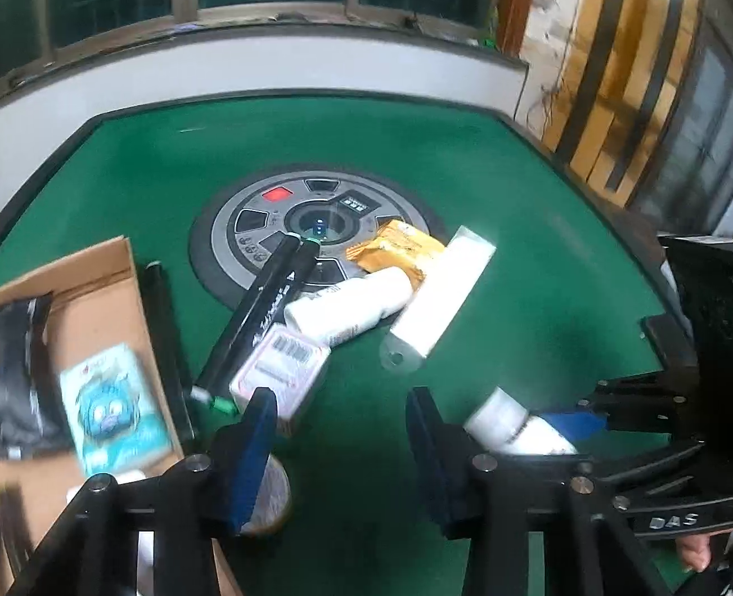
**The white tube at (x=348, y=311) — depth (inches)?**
7.8 inches

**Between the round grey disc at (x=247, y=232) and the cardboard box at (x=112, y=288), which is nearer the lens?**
the cardboard box

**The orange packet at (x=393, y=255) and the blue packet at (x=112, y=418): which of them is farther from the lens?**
the orange packet

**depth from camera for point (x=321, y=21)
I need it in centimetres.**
90.1 centimetres

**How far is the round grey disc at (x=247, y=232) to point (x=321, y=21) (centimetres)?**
110.4 centimetres

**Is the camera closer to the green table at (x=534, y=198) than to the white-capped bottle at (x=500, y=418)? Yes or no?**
no

